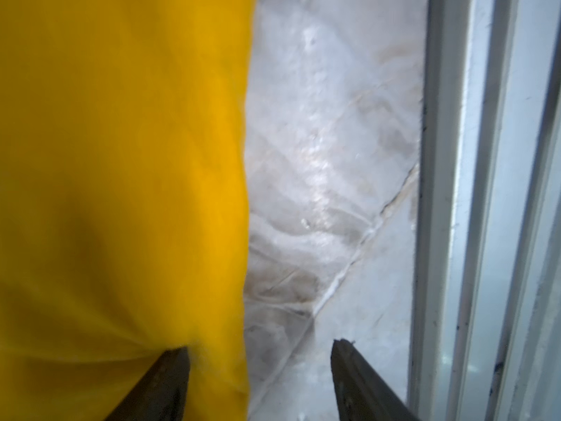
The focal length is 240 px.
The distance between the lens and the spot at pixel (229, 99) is 0.08 m.
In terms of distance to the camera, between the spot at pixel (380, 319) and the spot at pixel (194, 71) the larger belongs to the spot at pixel (380, 319).
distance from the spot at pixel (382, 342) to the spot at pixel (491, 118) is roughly 0.10 m
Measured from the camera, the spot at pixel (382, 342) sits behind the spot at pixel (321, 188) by 0.03 m.
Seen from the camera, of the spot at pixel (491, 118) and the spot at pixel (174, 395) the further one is the spot at pixel (491, 118).
